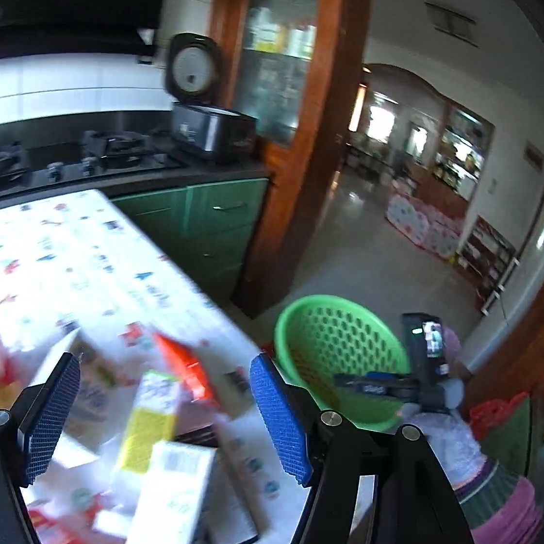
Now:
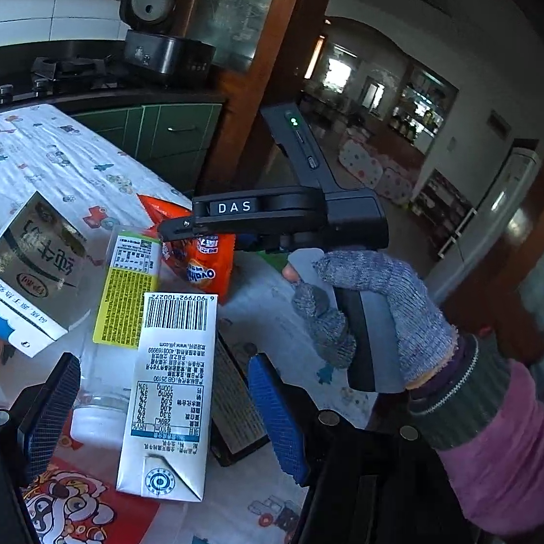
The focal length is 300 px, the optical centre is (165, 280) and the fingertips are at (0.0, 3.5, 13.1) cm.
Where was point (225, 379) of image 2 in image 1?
[221, 490]
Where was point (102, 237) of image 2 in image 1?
[136, 357]
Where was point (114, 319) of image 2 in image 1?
[133, 452]
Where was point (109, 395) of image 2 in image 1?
[124, 506]
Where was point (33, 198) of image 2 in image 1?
[72, 342]
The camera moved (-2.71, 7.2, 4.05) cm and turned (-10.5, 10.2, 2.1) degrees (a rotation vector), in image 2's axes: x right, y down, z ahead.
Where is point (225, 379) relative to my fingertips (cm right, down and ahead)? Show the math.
In image 1: (221, 490)
Lens distortion: too large to triangulate
Estimated depth ≈ 20.2 cm
Right of the camera ≈ 4.2 cm
Down from the camera ≈ 7.0 cm
From the fingertips = (right, down, depth) - fingertips = (4.2, 7.0, 20.2) - (0.0, 3.5, 13.1) = (4.2, 3.5, 7.1) cm
Would the fingertips close on that exact spot? no
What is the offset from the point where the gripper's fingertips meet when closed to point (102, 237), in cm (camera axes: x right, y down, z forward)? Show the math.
In image 1: (136, 357)
Lens distortion: small
Corrected for the turn = (136, 357) rotated by (10.5, -10.2, -2.1) degrees = (84, 304)
Disparity in y = 304 - 237 = 67 px
Pixels from centre = 304 - 280 = 24 px
Depth = (focal length × move down - pixels from centre × move ahead) / disparity = (300 × 7.2 - 24 × 4.05) / 67 = (2160 - 97.2) / 67 = 2062.8 / 67 = 30.8 cm
Right of the camera ≈ -6.6 cm
Down from the camera ≈ -4.5 cm
From the fingertips = (right, down, depth) - fingertips = (-6.6, -4.5, 30.8) - (0.0, 3.5, 13.1) = (-6.6, -8.0, 17.7) cm
Would the fingertips close on that exact spot? no
